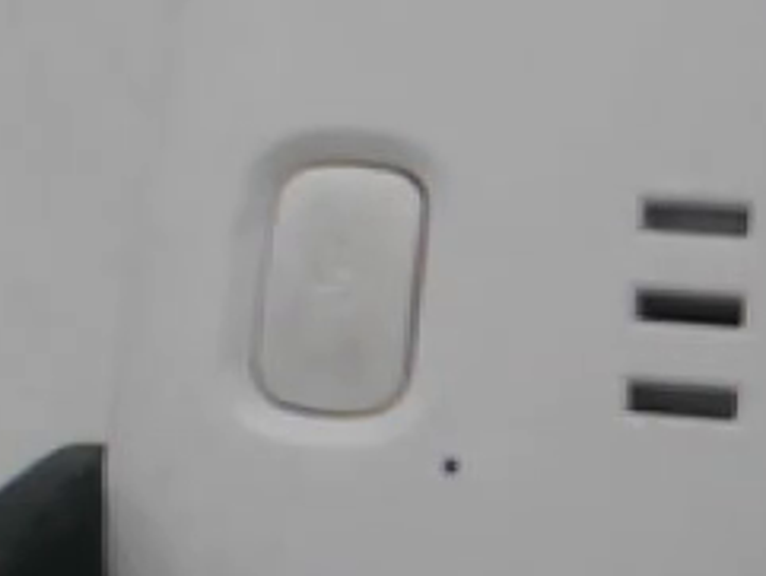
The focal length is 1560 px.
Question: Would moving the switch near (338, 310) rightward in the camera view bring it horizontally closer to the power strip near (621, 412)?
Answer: yes

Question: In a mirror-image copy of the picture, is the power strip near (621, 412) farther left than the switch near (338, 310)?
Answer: yes

